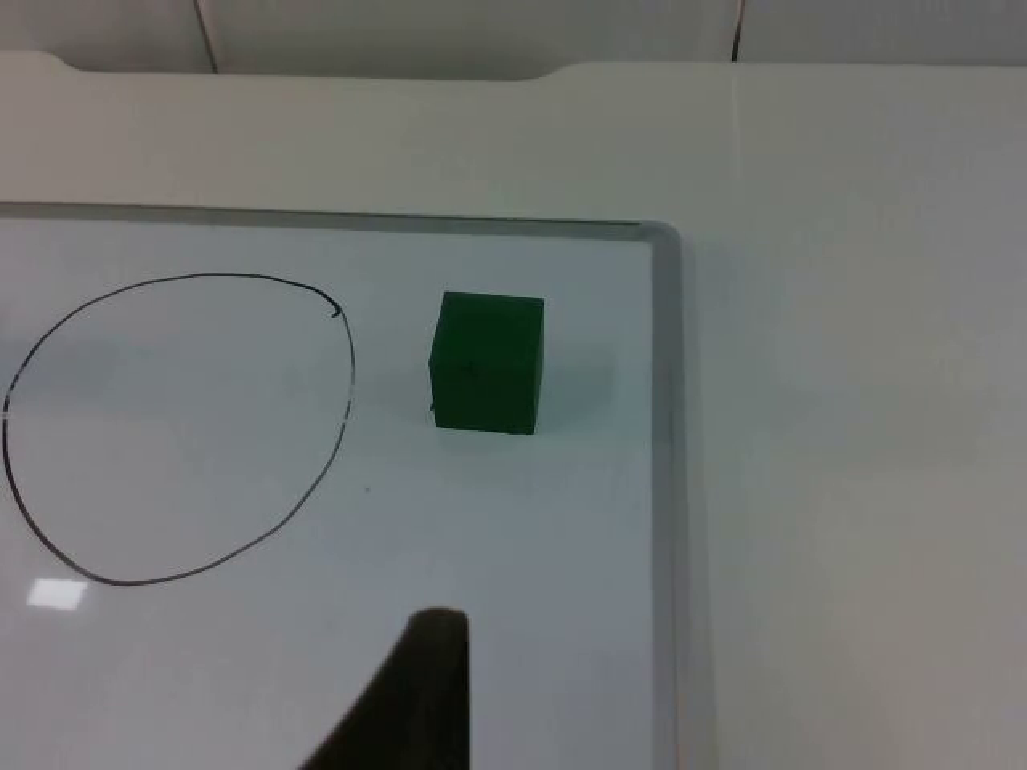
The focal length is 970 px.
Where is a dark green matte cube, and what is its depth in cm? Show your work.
Position in the image: (487, 348)
Edges: (481, 429), (491, 296)
Span in pixels = √((491 - 481)² + (429 - 296)²) = 133 px
True span ≈ 6.5 cm
Distance = focal length × true span / span in pixels = 970 × 6.5 / 133 = 47.4 cm
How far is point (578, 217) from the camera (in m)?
0.60
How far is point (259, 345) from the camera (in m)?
0.53
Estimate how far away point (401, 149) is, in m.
0.66
